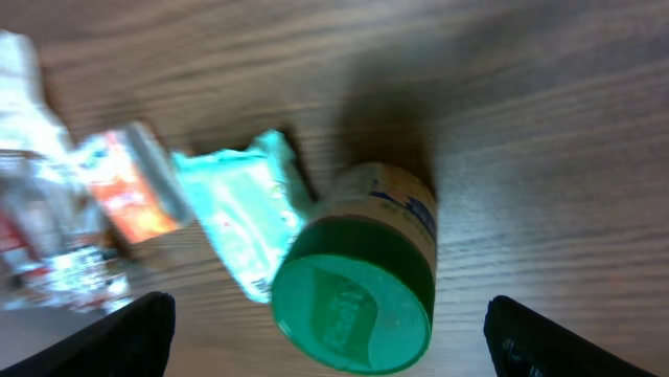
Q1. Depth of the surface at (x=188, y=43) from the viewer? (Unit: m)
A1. 0.187

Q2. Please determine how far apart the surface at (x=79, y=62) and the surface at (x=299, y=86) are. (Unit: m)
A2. 0.150

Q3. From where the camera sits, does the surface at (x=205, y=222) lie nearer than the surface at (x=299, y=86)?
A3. no

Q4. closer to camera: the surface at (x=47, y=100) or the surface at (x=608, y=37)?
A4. surface at (x=608, y=37)

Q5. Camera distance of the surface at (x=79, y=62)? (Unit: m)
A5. 0.214

